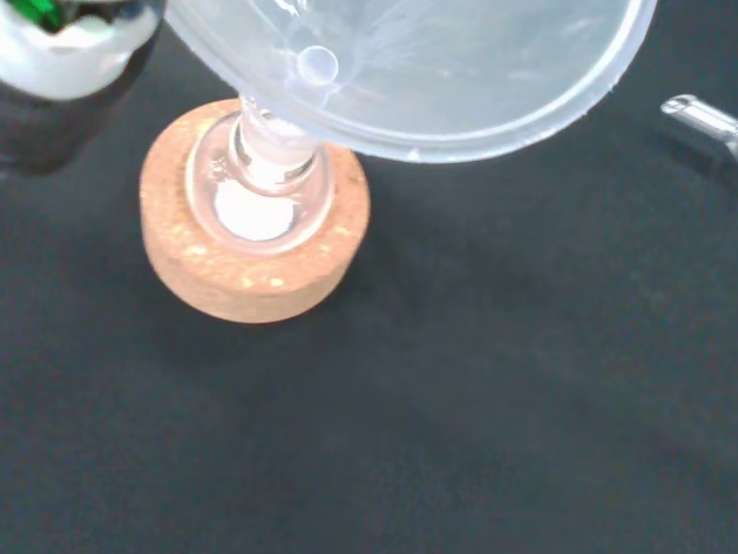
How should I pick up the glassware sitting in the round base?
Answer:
Gently, keeping it upright
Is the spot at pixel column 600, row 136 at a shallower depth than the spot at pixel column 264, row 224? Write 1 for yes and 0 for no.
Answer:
0
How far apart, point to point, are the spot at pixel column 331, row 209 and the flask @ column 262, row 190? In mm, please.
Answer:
32
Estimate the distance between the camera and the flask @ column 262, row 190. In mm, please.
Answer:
225
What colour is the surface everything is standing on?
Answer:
Black or very dark grey
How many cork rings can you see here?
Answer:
There is one cork ring.
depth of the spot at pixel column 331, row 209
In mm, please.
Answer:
249
